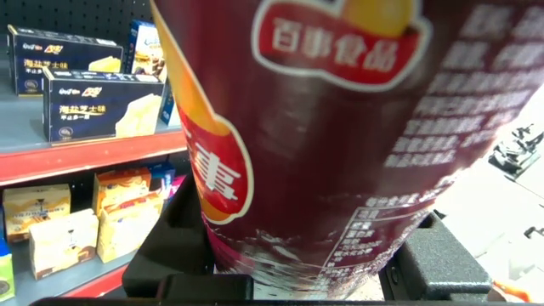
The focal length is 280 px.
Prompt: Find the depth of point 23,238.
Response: Roughly 0.642 m.

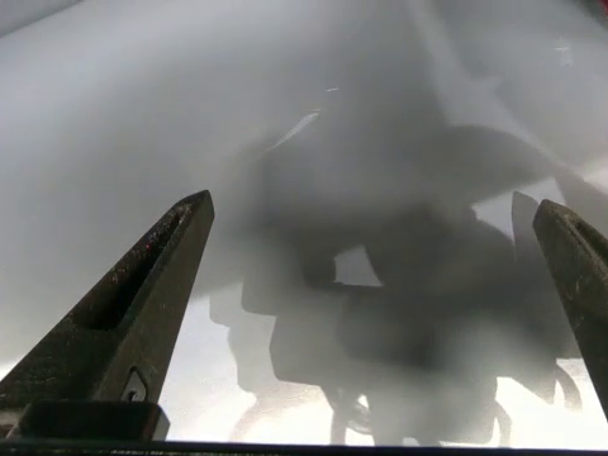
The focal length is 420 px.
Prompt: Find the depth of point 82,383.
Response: Roughly 0.071 m.

